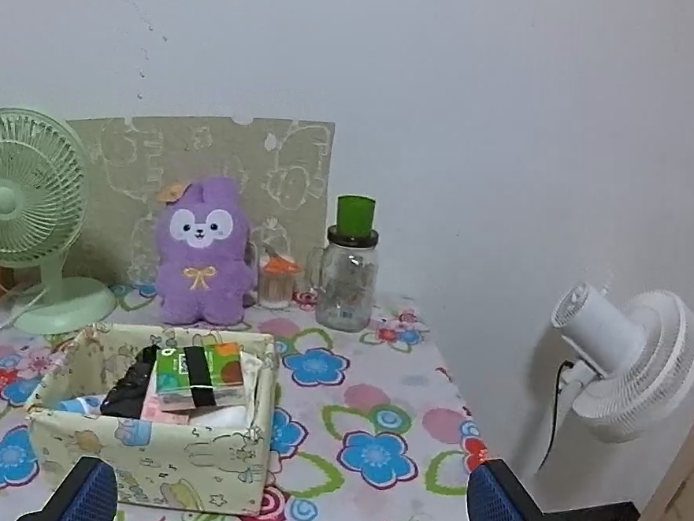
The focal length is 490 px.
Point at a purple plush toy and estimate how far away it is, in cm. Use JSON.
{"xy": [205, 277], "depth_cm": 66.5}
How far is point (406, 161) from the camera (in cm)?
71.9
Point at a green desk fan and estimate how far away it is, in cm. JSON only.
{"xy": [12, 170], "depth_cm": 49.3}
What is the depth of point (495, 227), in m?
0.77
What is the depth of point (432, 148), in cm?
70.9
